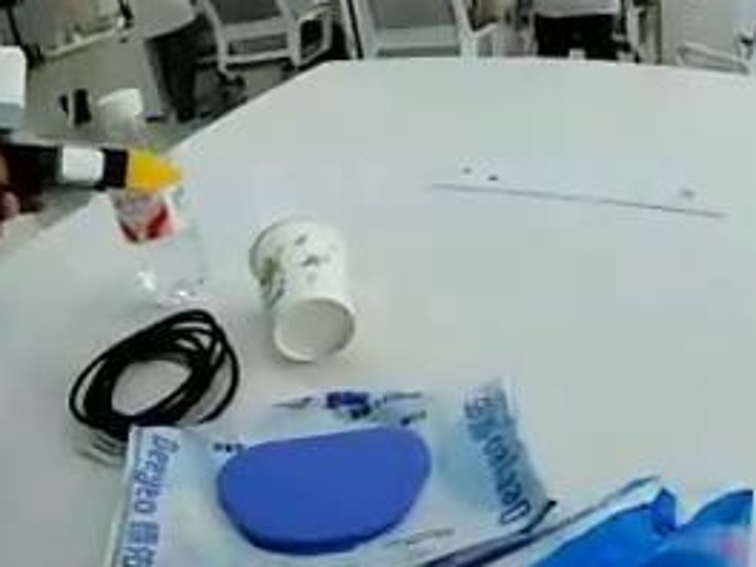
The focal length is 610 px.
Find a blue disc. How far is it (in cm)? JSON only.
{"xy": [310, 496], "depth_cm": 28.9}
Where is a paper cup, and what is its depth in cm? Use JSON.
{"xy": [299, 256], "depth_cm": 38.5}
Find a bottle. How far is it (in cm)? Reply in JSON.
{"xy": [153, 213], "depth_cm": 43.2}
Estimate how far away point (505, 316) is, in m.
0.387
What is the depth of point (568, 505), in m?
0.260
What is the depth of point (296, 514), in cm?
28.1
